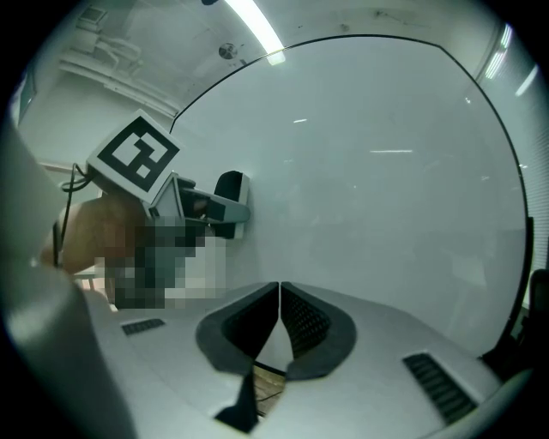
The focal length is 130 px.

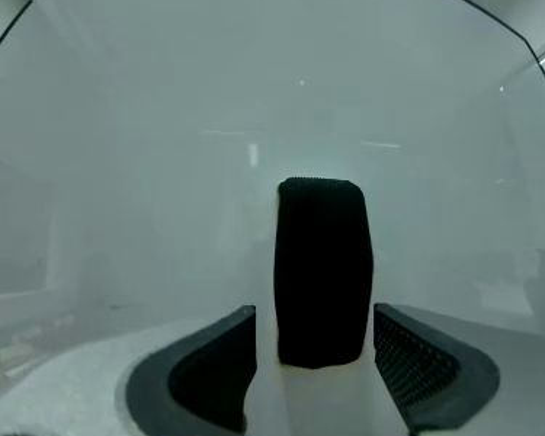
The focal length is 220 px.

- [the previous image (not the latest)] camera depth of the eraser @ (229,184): 198 mm.
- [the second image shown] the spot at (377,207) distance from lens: 150 mm.
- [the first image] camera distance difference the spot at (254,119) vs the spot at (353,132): 78 mm.
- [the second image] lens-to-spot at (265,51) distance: 165 mm.
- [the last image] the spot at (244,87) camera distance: 159 mm.
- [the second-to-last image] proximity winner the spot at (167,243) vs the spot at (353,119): The spot at (167,243).
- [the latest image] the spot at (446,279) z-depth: 144 mm.
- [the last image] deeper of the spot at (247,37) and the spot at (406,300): The spot at (247,37).
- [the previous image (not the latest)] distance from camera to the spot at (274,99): 216 mm.
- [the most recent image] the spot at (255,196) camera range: 148 mm.
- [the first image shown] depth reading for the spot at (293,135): 194 mm.
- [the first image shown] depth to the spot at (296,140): 192 mm.
